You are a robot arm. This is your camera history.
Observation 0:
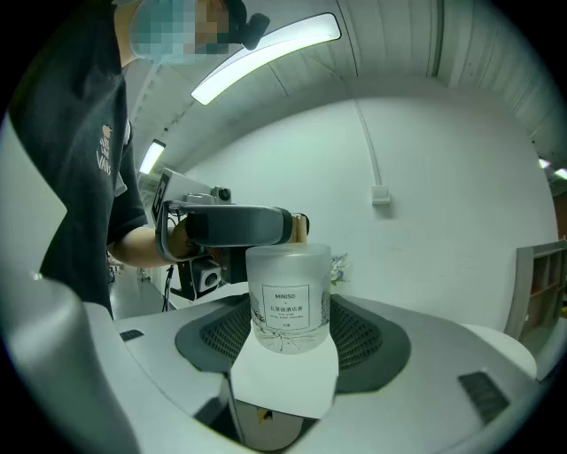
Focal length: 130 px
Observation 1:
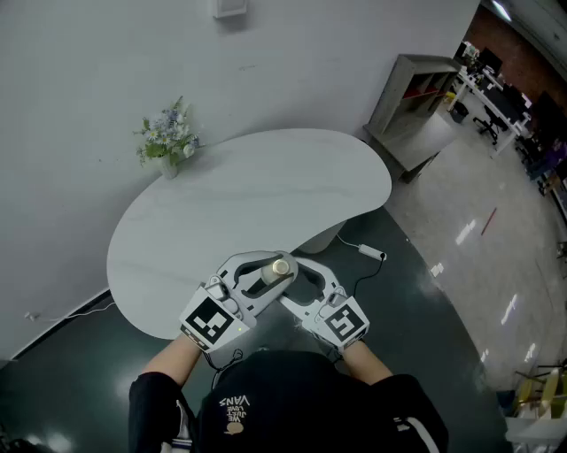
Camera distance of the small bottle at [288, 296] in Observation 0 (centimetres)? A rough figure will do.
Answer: ~8 cm
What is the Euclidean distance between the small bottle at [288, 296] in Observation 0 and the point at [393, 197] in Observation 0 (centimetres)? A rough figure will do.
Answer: ~80 cm
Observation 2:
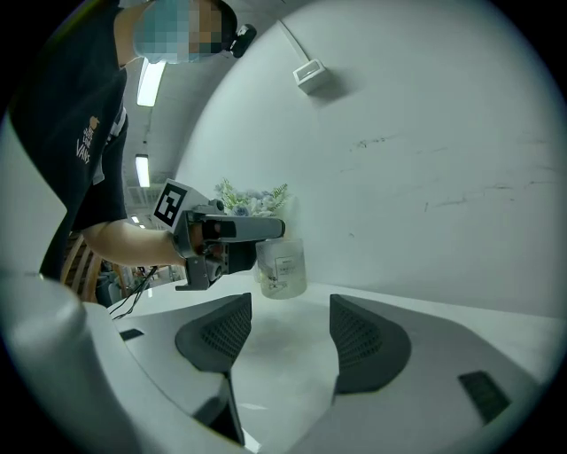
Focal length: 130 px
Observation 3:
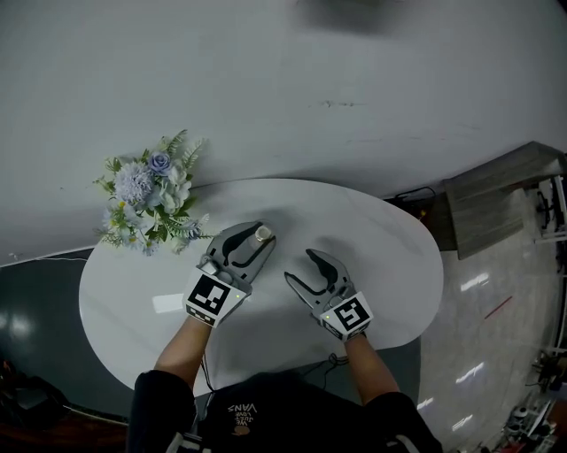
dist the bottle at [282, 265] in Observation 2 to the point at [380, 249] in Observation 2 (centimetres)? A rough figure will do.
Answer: ~23 cm
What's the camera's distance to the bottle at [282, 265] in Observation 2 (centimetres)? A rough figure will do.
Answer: ~16 cm
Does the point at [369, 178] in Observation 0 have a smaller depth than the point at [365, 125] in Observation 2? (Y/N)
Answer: N
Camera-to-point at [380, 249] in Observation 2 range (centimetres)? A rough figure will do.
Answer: ~25 cm
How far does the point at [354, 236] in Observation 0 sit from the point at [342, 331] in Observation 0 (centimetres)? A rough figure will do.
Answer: ~67 cm
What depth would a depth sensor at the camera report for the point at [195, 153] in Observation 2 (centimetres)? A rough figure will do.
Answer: ~109 cm
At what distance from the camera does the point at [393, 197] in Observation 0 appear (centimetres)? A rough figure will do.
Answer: ~60 cm
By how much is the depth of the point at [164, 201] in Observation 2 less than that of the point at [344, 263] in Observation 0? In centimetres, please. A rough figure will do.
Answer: 50 cm
